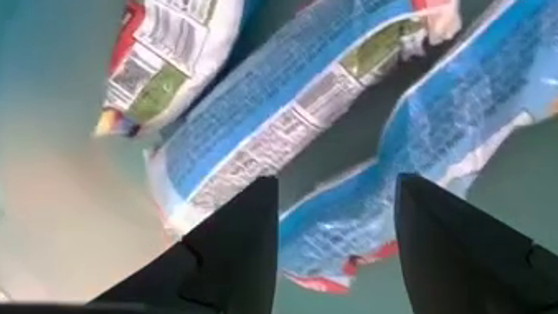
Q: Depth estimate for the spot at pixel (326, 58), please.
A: ~14.4 cm
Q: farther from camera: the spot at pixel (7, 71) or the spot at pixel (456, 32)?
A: the spot at pixel (7, 71)
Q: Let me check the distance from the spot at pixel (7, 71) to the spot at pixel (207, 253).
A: ~17.3 cm
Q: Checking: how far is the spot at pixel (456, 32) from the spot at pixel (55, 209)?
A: ~17.9 cm
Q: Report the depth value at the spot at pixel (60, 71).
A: ~21.1 cm
